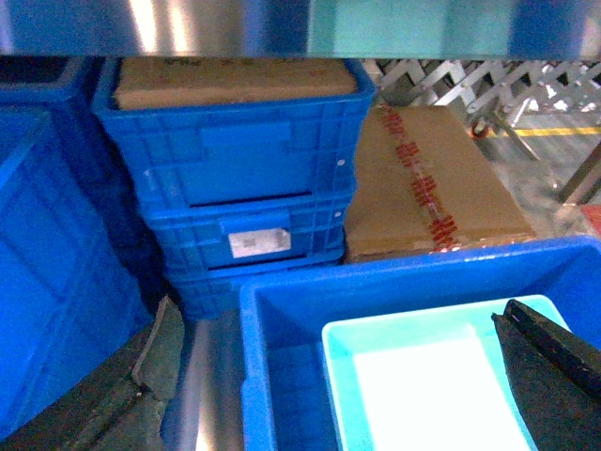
- the depth at point (450, 119)?
- 96 centimeters
- Point (244, 188): more than 30 centimeters from the lens or not? Write 1 for yes and 0 for no.
- 1
- Point to a cardboard carton, then give the depth in centimeters.
- (470, 188), 80 centimeters
- Point to a ribbed blue crate.
- (234, 168)
